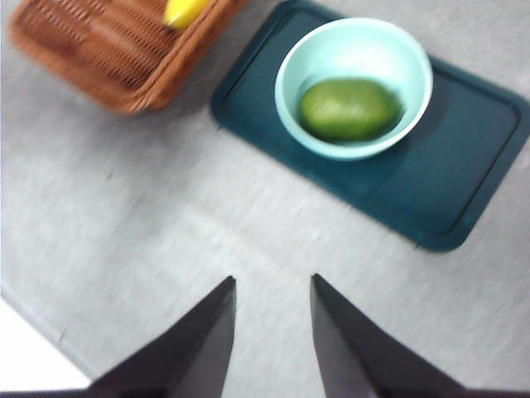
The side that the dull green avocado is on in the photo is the right.
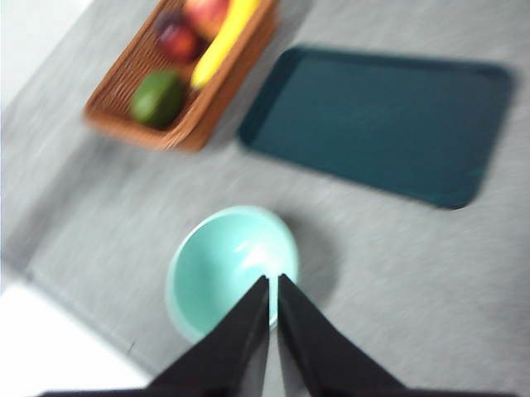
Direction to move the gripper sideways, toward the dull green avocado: left.
